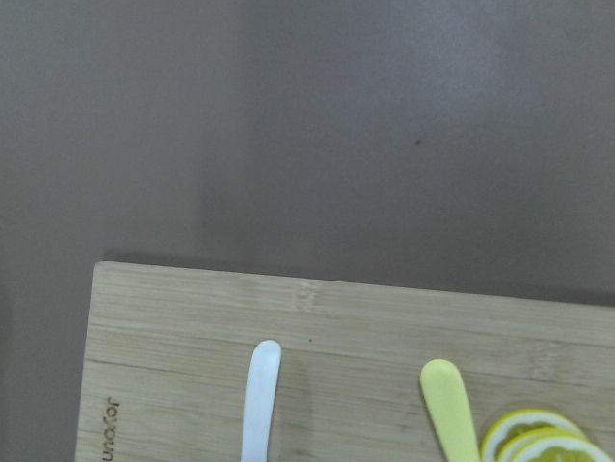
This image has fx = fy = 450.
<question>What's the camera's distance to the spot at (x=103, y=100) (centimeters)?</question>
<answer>32.1 centimeters.</answer>
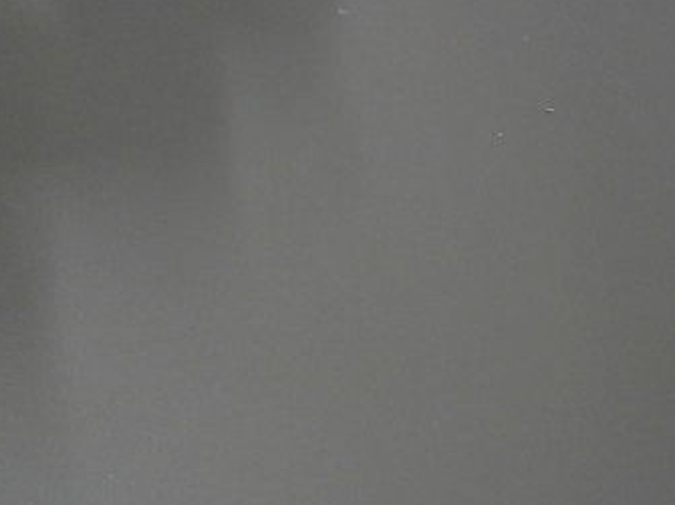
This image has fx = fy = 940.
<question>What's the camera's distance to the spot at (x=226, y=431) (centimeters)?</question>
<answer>37.1 centimeters.</answer>
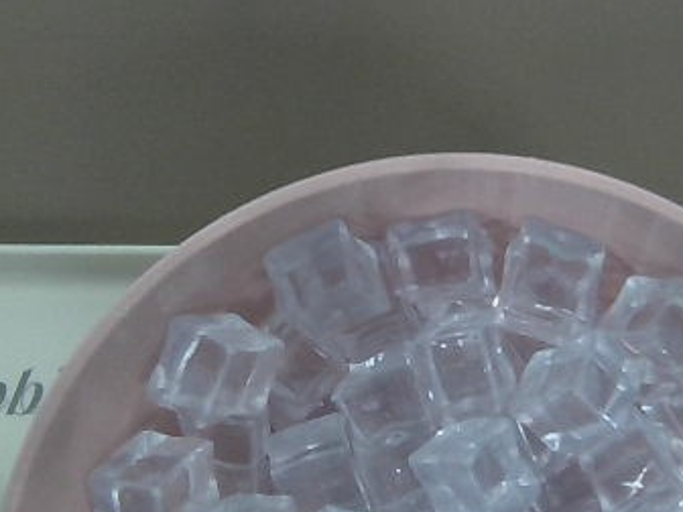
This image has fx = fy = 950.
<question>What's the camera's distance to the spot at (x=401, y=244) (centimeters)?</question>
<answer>23.7 centimeters.</answer>
